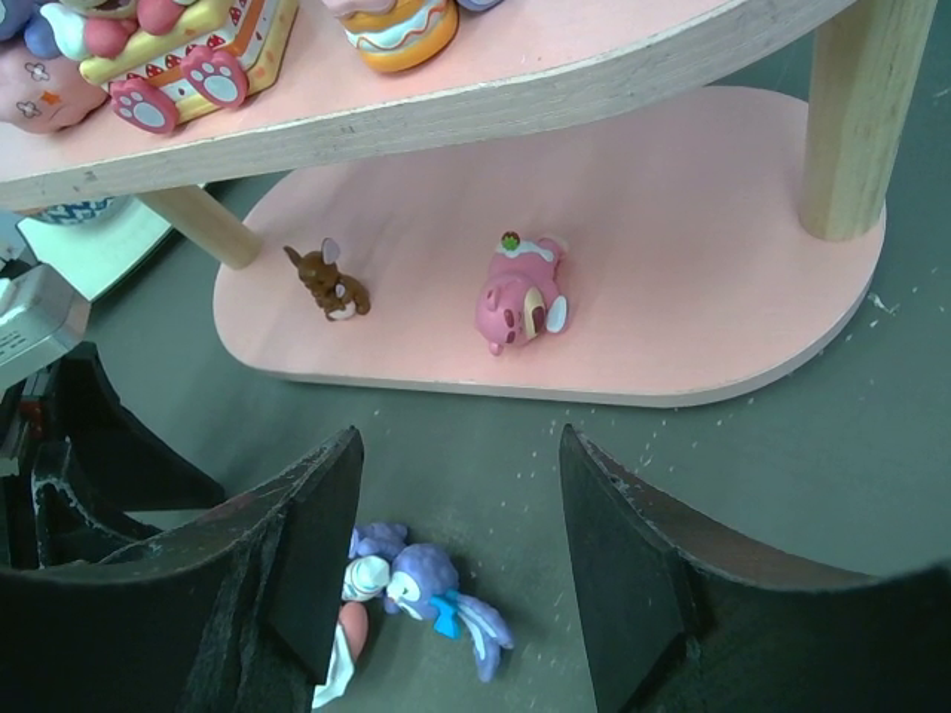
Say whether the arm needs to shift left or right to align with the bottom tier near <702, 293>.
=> right
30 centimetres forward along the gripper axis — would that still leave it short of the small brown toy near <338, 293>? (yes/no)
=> no
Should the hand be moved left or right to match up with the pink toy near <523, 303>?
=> right
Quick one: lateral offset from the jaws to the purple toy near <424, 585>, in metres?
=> 0.018 metres left
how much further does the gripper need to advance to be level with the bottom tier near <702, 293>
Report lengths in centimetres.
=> 10.9 centimetres
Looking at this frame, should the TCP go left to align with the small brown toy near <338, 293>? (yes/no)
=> yes
